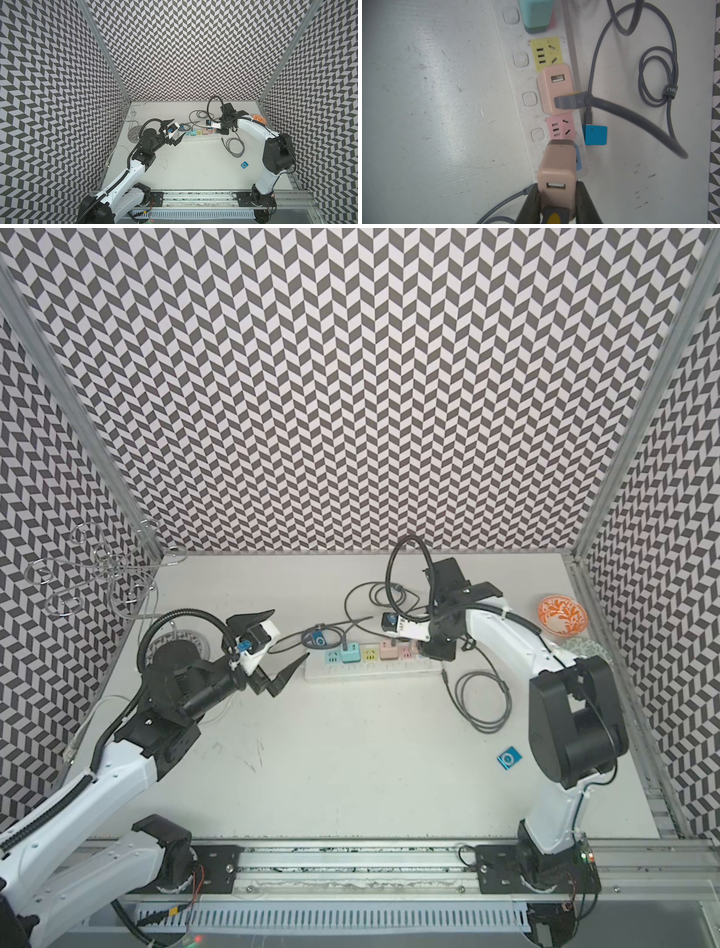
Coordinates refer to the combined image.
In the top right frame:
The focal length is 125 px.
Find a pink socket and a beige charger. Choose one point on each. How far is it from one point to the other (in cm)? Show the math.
Pink socket: at (560, 126), depth ≈ 15.8 cm
Beige charger: at (556, 170), depth ≈ 7.3 cm
Offset across the image ≈ 2.0 cm
Depth offset = 15.8 - 7.3 = 8.5 cm
Distance = √(offset across the image² + depth offset²) = √(2.0² + 8.5²) = 8.7 cm
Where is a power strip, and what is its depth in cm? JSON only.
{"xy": [511, 38], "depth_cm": 13.8}
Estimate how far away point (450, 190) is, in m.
0.172
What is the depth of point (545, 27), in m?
0.140
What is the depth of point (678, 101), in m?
0.264
